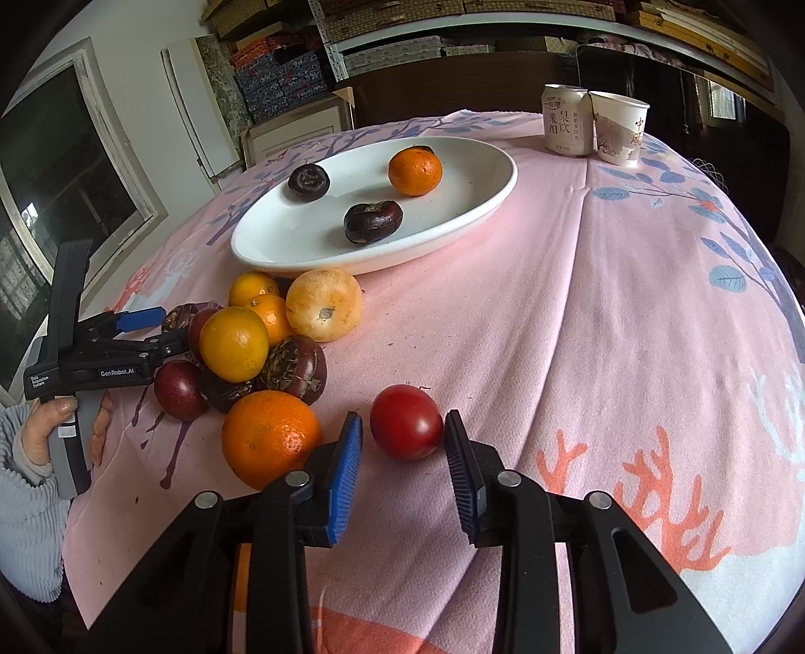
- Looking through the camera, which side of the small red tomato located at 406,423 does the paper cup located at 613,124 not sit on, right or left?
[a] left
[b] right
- a
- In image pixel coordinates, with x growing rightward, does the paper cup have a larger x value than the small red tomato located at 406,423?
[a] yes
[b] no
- a
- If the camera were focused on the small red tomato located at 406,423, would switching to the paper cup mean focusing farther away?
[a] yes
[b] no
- a
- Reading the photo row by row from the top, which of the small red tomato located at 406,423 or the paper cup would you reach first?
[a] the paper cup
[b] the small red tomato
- a
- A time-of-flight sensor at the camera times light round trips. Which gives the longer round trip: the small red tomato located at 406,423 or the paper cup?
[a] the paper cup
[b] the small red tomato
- a
